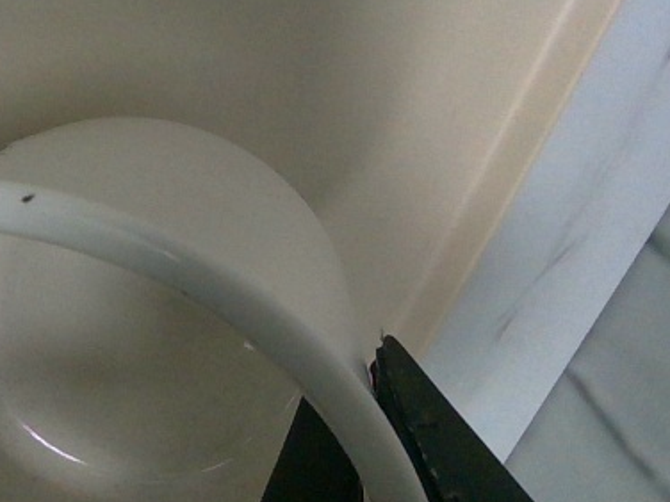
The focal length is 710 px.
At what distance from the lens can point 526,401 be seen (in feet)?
1.119

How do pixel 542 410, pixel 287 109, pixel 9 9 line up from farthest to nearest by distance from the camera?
pixel 542 410 > pixel 287 109 > pixel 9 9

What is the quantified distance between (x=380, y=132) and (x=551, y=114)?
0.057 m

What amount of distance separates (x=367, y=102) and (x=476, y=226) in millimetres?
66

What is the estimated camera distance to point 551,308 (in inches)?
12.04

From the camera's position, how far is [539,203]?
0.258m

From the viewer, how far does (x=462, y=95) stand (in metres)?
0.201

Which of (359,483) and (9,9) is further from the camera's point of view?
(9,9)

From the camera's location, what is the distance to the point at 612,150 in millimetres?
265

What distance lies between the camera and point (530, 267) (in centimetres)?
27.9

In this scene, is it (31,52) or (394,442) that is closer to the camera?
(394,442)

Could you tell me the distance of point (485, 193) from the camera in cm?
22.5

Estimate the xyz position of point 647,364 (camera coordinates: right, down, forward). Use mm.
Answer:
(130, 47, 312)

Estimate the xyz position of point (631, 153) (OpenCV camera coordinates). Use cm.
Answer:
(11.1, -3.7, 27.4)

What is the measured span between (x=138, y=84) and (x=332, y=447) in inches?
3.82

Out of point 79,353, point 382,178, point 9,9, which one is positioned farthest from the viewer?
point 382,178

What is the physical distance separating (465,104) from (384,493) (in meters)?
0.150

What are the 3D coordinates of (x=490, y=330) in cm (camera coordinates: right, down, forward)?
(6.0, 3.1, 28.8)

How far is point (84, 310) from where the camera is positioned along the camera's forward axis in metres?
0.145

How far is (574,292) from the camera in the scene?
309 millimetres

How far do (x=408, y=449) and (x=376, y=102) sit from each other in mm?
122

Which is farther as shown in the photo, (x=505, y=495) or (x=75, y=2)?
(x=75, y=2)

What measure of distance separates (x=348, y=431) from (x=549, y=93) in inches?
6.52
